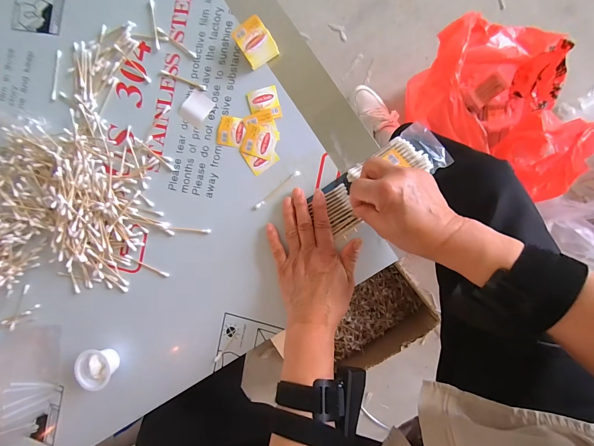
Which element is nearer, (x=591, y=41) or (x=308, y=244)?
(x=308, y=244)

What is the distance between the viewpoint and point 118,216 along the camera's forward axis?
16.07 inches

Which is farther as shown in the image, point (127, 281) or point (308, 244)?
point (127, 281)

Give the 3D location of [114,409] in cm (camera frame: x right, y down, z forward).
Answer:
(-26.0, 26.4, 41.2)

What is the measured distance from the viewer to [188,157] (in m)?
0.405

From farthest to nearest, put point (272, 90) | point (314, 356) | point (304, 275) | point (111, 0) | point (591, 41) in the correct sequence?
point (591, 41) → point (111, 0) → point (272, 90) → point (304, 275) → point (314, 356)

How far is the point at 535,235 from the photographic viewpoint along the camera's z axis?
0.324 meters

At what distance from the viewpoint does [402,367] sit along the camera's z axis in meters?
0.771

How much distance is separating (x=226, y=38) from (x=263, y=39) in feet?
0.214

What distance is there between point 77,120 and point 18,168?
4.63 inches

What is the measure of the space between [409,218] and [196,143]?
0.976 ft

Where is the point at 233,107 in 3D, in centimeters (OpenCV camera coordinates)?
(-8.6, -15.6, 39.3)

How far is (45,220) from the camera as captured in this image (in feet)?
1.396

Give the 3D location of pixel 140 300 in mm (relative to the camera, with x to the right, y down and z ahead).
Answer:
(-227, 112, 420)

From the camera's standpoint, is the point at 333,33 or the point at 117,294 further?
the point at 333,33

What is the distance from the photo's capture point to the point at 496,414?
11.36 inches

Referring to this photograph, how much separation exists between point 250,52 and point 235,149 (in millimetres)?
121

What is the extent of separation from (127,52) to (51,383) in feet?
1.618

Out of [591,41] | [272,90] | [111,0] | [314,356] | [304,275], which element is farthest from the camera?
[591,41]

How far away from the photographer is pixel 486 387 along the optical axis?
12.11 inches

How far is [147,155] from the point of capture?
41.2cm

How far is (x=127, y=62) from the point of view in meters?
0.415

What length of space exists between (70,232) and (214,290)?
8.61 inches
